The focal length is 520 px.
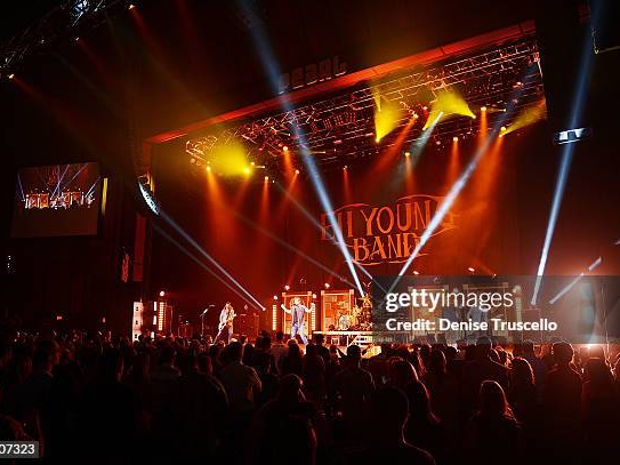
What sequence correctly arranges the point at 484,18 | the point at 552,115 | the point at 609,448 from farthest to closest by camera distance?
1. the point at 484,18
2. the point at 552,115
3. the point at 609,448

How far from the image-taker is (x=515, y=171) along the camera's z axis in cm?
1699

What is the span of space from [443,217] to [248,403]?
48.4ft

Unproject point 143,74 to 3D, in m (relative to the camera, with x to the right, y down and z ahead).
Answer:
(-4.85, -4.59, 15.01)

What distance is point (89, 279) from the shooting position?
18.5 metres

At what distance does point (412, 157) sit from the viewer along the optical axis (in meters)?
19.2

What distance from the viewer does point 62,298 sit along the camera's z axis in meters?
18.8

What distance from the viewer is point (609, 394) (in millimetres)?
3574

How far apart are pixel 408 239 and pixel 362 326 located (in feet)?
12.0

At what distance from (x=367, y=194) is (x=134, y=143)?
8878 mm

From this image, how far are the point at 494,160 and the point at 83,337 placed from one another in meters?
13.7

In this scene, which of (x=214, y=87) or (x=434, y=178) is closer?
(x=214, y=87)

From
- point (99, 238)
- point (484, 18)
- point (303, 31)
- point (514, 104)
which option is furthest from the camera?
point (99, 238)

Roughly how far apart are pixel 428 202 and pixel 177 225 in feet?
30.7

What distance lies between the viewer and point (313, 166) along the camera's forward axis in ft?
67.3

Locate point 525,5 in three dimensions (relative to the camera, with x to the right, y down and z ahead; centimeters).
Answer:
(406, -427, 970)

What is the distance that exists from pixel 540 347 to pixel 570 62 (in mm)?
5977

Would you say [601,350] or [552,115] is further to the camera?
[601,350]

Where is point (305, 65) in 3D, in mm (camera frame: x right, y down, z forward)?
(-112, -4096, 12680)

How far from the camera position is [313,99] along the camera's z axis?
1335 cm

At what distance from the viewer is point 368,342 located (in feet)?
57.9

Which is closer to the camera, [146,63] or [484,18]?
[484,18]

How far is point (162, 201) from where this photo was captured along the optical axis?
17.9 metres
